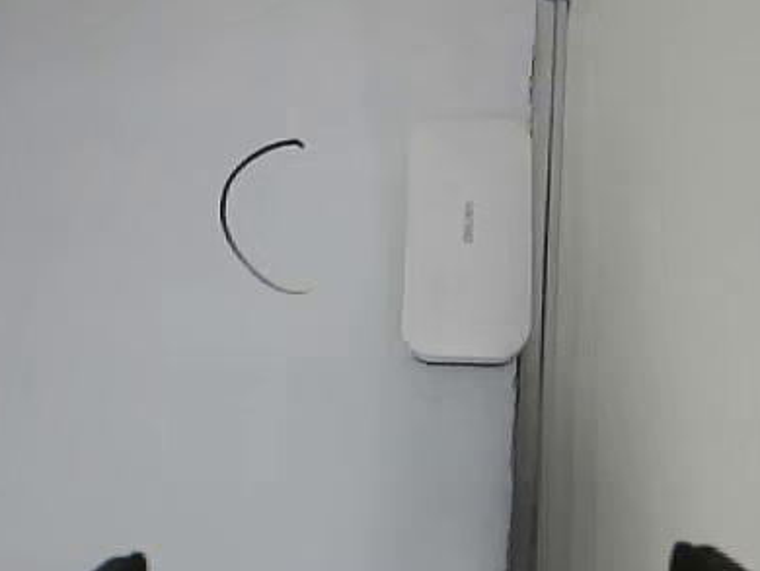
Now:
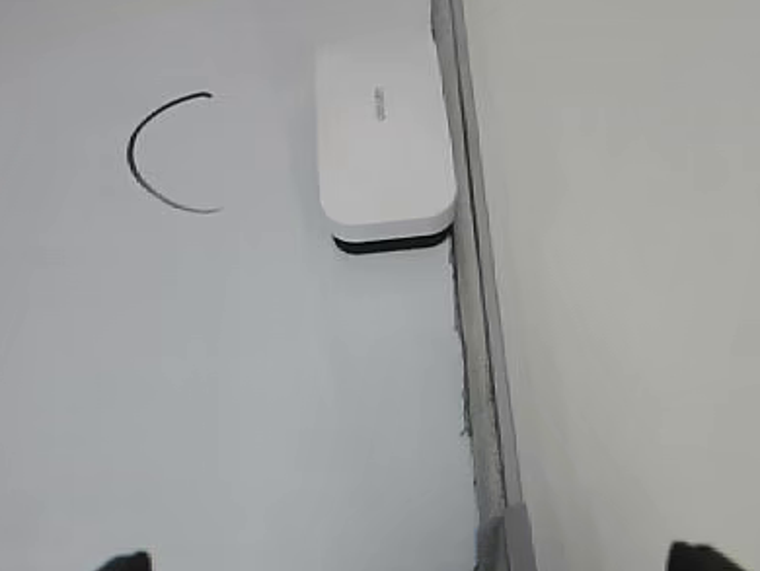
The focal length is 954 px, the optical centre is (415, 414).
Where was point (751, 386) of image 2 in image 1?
[757, 556]
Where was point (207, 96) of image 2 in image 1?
[300, 145]
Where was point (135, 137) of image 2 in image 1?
[227, 189]
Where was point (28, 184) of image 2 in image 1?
[128, 234]
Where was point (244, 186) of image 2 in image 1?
[329, 265]
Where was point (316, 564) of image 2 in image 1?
out of view
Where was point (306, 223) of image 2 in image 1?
[383, 323]
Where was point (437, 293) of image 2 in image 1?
[495, 419]
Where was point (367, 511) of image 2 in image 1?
out of view
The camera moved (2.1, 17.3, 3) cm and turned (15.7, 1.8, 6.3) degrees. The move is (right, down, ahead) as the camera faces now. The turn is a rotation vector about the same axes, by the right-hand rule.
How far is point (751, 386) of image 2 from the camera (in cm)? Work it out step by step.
Match in image 1: (757, 556)
Lens distortion: small
Corrected for the turn = (757, 556) rotated by (-15.7, -1.8, -6.3) degrees = (778, 797)
Disparity in y = 797 - 386 = 411 px
Pixels from centre = 797 - 414 = 383 px
Depth = (focal length × move down - pixels from centre × move ahead) / disparity = (954 × 17.3 - 383 × 3) / 411 = (16504.2 - 1149) / 411 = 15355.2 / 411 = 37.4 cm
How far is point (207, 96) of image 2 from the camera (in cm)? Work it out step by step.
Match in image 1: (300, 145)
Lens distortion: small
Corrected for the turn = (300, 145) rotated by (-15.7, -1.8, -6.3) degrees = (260, 427)
Disparity in y = 427 - 96 = 331 px
Pixels from centre = 427 - 414 = 13 px
Depth = (focal length × move down - pixels from centre × move ahead) / disparity = (954 × 17.3 - 13 × 3) / 331 = (16504.2 - 39) / 331 = 16465.2 / 331 = 49.7 cm
